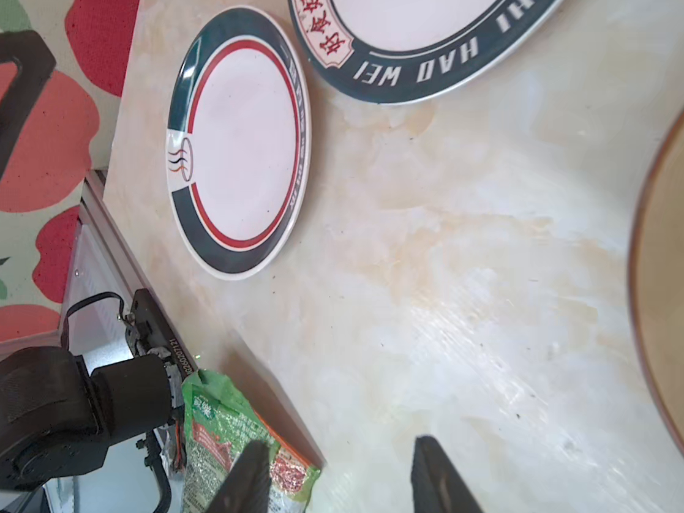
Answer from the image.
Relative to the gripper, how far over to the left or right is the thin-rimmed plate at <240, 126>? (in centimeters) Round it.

From here, 7 cm to the left.

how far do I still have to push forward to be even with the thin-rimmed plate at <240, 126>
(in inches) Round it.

10 in ahead.

